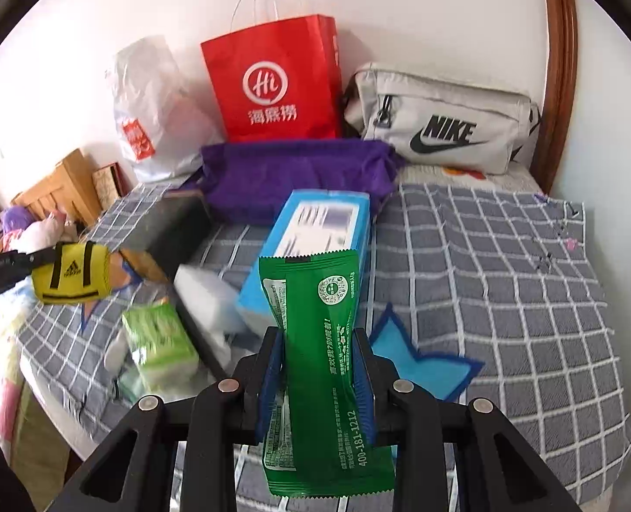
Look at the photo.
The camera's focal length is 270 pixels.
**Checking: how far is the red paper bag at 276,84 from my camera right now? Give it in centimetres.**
40.1

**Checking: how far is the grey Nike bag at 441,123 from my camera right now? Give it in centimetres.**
36.9

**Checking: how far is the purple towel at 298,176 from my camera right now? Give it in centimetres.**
42.5

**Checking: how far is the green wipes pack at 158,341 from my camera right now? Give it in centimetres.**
17.7

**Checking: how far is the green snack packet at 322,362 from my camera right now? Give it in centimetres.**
10.3

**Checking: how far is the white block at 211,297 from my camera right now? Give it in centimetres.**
21.1

